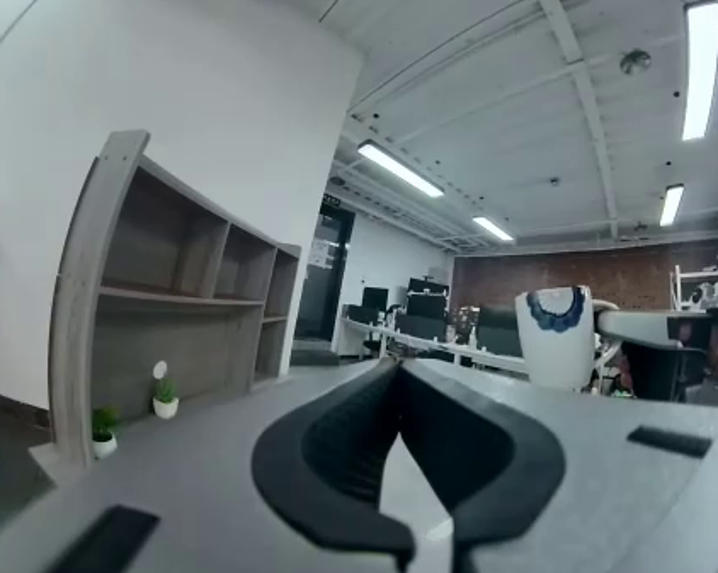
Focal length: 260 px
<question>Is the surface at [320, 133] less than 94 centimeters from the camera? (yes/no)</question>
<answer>No</answer>
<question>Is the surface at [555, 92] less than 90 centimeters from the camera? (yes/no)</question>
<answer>No</answer>
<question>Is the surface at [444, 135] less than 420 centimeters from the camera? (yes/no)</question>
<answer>Yes</answer>
